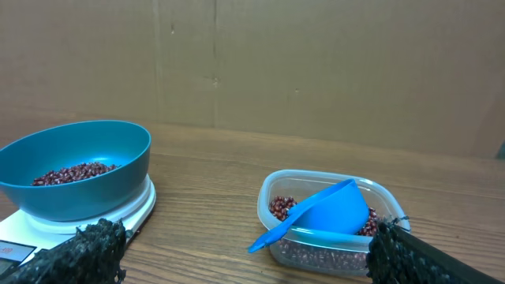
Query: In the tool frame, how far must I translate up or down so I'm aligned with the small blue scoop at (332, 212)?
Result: down: 4.0 in
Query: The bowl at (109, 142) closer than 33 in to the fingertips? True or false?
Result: true
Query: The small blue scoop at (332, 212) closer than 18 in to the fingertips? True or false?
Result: true
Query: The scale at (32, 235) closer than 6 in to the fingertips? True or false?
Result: false
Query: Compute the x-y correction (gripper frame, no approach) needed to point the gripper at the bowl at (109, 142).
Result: left: 8.7 in, down: 3.7 in
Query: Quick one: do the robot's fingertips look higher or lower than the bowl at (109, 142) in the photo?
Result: lower
